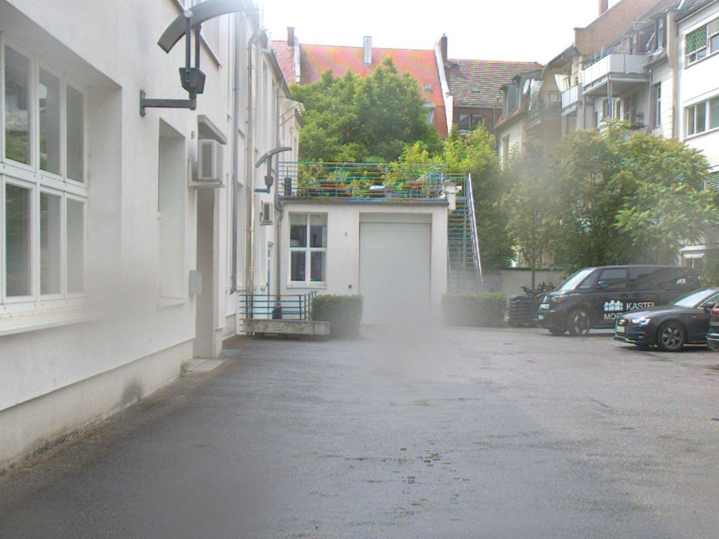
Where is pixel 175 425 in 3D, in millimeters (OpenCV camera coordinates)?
(-1715, 1387, 9468)

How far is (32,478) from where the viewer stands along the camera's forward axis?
22.7ft

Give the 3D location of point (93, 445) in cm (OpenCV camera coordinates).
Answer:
(-217, 137, 829)

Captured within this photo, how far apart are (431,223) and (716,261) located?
1119 centimetres

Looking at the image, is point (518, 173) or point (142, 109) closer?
point (142, 109)

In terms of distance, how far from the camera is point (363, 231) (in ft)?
113

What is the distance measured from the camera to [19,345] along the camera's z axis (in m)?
7.13

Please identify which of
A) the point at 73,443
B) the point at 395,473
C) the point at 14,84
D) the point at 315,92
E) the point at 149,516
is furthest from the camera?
the point at 315,92

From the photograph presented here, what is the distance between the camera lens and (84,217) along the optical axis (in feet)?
33.0

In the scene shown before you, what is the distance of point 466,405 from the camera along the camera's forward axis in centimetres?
1119

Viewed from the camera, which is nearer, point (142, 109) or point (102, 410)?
point (102, 410)

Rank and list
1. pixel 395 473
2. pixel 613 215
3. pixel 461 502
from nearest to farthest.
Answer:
pixel 461 502 < pixel 395 473 < pixel 613 215

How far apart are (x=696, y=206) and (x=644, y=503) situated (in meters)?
33.0

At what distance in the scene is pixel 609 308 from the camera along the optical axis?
2766cm

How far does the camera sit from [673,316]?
71.8 feet

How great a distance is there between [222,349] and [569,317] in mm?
13252

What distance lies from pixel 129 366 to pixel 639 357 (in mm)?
10785

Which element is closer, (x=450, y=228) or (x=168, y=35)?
(x=168, y=35)

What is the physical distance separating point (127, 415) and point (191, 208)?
177 inches

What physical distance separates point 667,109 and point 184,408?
131ft

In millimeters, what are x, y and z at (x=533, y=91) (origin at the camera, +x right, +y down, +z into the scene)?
(10725, -10486, 62265)

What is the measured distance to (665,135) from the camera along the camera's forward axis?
4243cm

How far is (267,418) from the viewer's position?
32.8 ft
